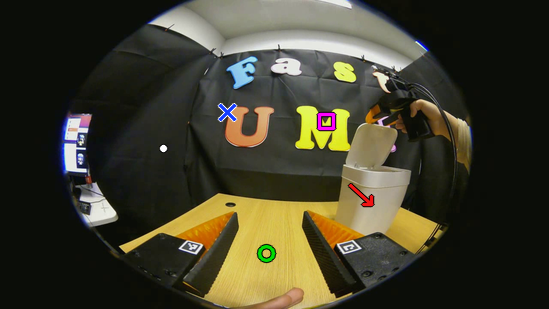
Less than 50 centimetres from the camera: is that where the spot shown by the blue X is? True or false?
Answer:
False
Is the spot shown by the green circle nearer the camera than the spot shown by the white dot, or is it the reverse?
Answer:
spot shown by the green circle
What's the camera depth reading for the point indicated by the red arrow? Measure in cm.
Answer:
24.6
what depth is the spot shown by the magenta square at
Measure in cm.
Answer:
73.4
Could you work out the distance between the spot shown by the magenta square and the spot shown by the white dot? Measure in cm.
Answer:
93.1
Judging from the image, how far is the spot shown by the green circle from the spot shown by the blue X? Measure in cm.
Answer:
79.8
